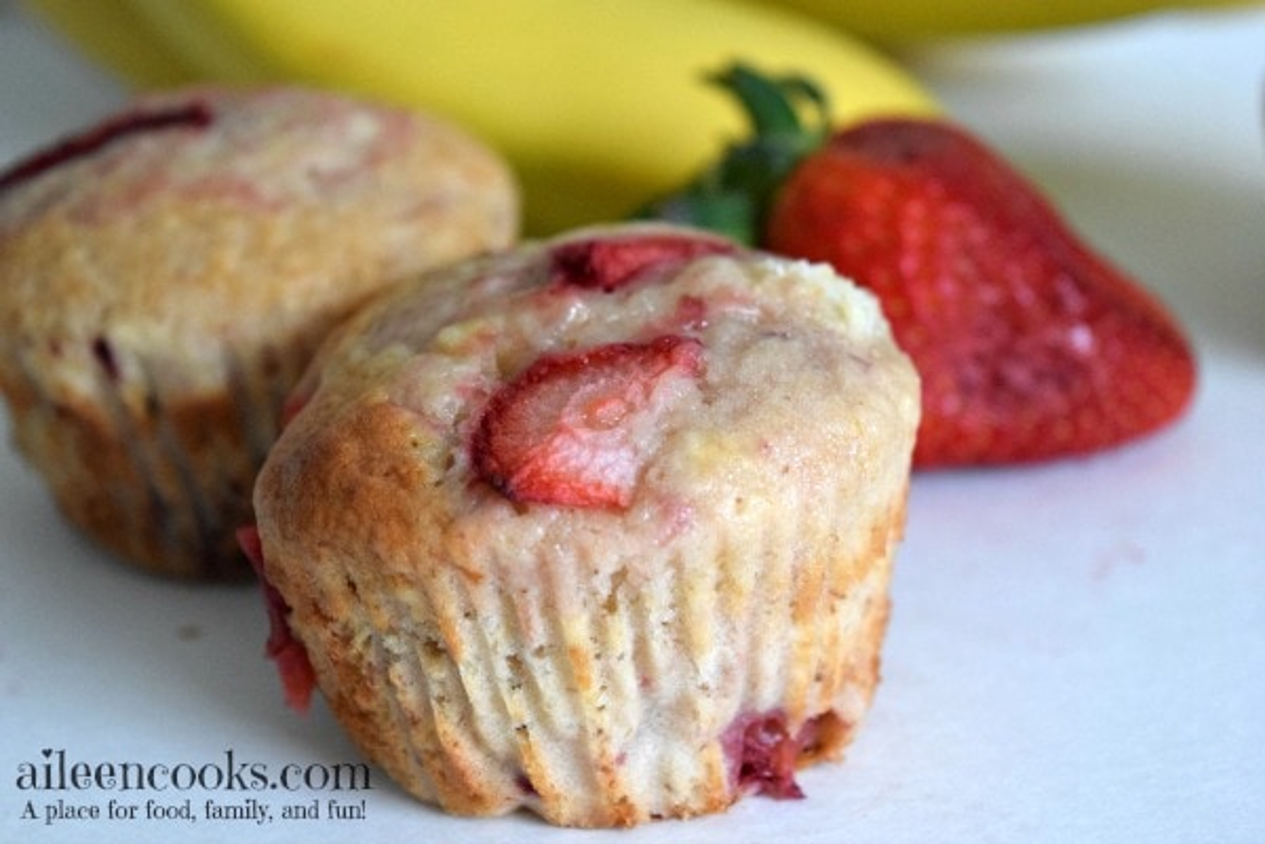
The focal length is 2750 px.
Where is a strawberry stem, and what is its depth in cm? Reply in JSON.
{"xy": [751, 157], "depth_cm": 34.9}
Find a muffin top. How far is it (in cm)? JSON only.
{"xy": [591, 401], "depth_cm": 26.4}
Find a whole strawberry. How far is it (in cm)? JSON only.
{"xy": [968, 283], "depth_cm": 33.1}
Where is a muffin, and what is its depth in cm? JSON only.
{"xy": [593, 522], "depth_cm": 25.8}
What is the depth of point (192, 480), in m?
0.314
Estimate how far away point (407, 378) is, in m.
0.274
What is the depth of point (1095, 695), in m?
0.292
